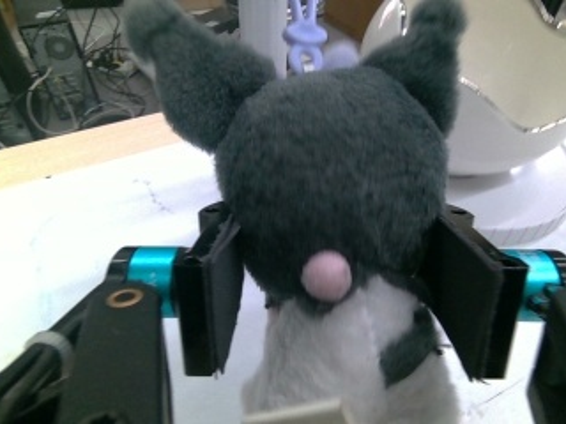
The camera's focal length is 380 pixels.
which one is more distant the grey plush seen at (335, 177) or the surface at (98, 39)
The surface at (98, 39)
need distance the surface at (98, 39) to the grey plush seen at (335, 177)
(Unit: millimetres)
1966 millimeters
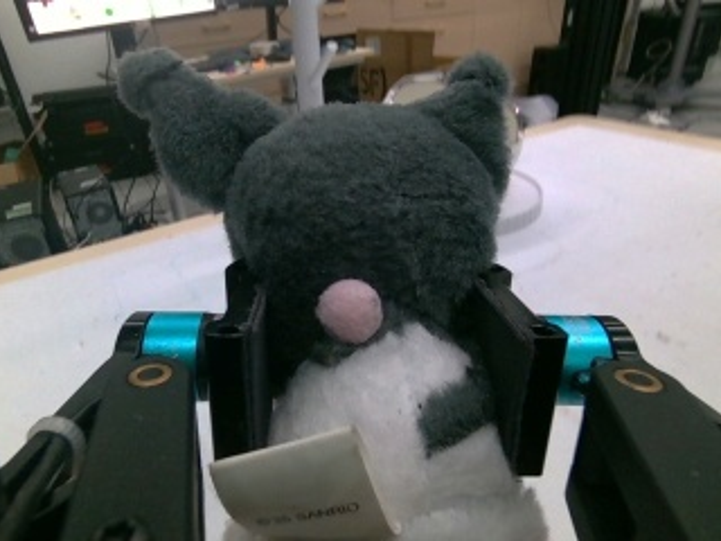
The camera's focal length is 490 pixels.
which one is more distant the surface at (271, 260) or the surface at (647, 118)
The surface at (647, 118)
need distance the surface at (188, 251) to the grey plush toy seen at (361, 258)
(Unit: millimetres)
379 millimeters
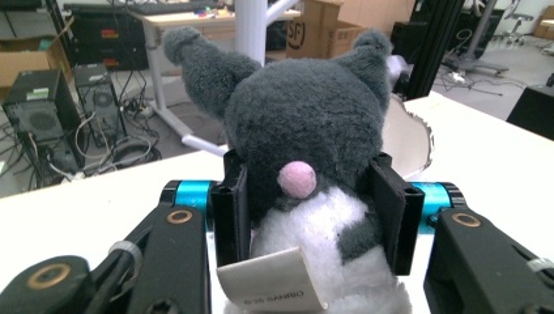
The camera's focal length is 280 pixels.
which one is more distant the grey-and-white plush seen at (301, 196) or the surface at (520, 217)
The surface at (520, 217)
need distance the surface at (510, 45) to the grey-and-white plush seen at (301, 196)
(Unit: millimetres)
5961 millimeters
